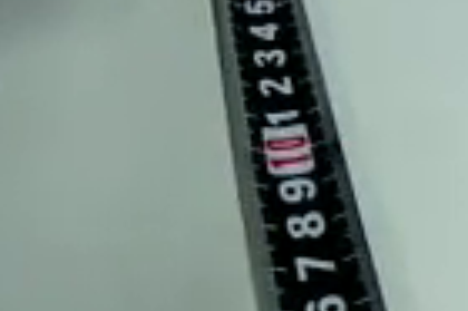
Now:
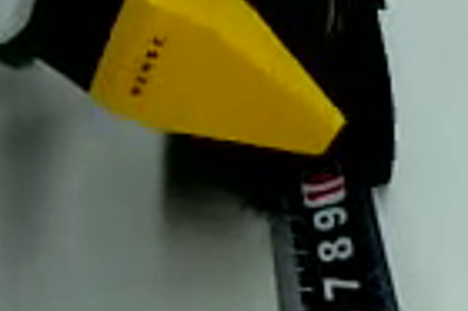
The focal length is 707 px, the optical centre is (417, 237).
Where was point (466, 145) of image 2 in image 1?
out of view
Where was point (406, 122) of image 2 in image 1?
out of view
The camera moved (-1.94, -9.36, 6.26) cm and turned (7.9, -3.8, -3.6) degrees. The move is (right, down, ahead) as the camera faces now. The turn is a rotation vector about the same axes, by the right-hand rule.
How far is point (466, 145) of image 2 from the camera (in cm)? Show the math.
In image 1: out of view, so can't triangulate
Depth ~ 19.1 cm
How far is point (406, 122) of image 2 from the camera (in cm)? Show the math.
In image 1: out of view, so can't triangulate
Depth ~ 19.7 cm
